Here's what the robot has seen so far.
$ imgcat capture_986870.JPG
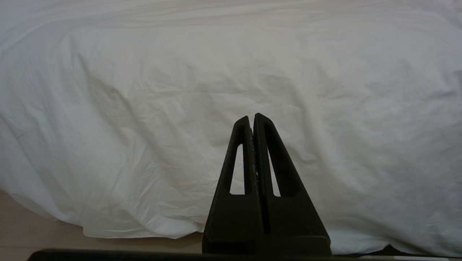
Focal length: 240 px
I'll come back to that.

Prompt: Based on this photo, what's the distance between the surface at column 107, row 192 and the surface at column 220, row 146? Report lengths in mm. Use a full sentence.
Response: As the crow flies, the surface at column 107, row 192 to the surface at column 220, row 146 is 252 mm.

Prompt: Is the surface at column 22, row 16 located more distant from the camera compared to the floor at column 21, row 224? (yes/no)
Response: No

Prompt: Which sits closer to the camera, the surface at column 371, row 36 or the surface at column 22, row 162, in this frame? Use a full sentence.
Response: Of the surface at column 371, row 36 and the surface at column 22, row 162, the shallower in depth is the surface at column 371, row 36.

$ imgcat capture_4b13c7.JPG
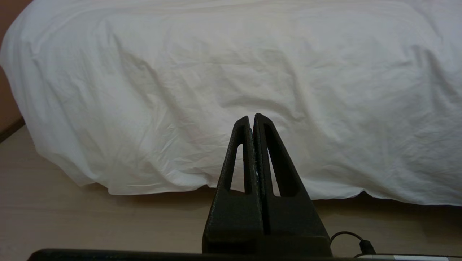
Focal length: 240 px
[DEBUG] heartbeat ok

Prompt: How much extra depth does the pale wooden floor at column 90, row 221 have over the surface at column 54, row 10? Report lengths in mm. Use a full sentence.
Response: The depth of the pale wooden floor at column 90, row 221 exceeds that of the surface at column 54, row 10 by 170 mm.

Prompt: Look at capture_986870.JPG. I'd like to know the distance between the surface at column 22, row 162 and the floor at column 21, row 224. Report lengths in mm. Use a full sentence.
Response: The surface at column 22, row 162 and the floor at column 21, row 224 sit about 483 mm from each other.

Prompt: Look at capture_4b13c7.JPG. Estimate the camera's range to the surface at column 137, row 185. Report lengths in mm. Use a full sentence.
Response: From where the picture was taken, the surface at column 137, row 185 is about 669 mm away.

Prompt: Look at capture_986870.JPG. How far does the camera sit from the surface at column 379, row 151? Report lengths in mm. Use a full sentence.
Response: The estimated depth of the surface at column 379, row 151 from the camera is 401 mm.

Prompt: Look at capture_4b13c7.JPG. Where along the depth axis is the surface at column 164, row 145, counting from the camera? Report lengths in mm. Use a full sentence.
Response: The depth at the surface at column 164, row 145 is 595 mm.

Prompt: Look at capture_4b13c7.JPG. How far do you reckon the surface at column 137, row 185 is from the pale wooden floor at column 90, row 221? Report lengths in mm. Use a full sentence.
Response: The estimated distance from the pale wooden floor at column 90, row 221 to the surface at column 137, row 185 is 324 mm.

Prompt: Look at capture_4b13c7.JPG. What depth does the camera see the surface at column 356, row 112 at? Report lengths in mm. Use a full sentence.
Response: The photo places the surface at column 356, row 112 at a depth of 510 mm.

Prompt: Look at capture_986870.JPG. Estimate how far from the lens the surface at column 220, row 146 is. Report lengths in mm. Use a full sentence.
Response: Measured from the camera, the surface at column 220, row 146 is 430 mm away.

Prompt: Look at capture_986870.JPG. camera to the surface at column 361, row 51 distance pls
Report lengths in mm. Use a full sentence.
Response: From where the picture was taken, the surface at column 361, row 51 is about 418 mm away.

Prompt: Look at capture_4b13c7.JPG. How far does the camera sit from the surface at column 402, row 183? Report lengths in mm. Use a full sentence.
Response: The surface at column 402, row 183 is at a depth of 586 mm.

